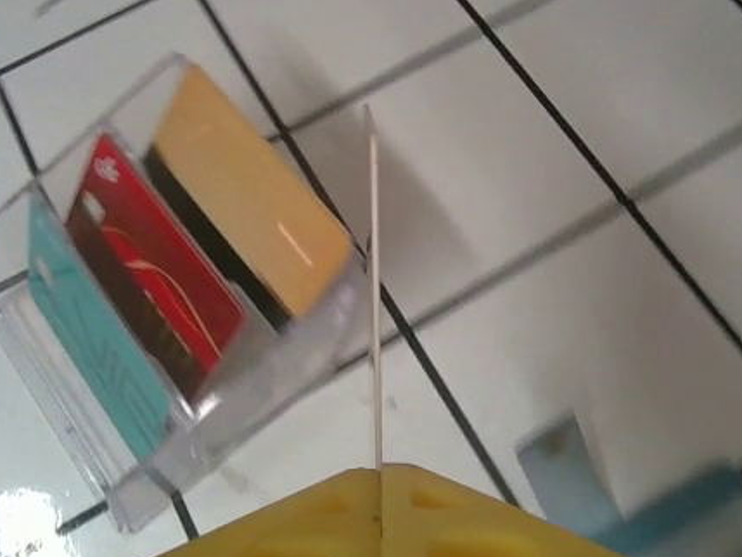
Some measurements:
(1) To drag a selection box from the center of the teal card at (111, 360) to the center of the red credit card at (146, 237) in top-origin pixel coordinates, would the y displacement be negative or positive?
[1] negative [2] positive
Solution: [1]
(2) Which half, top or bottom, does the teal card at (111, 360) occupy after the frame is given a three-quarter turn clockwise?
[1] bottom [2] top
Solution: [1]
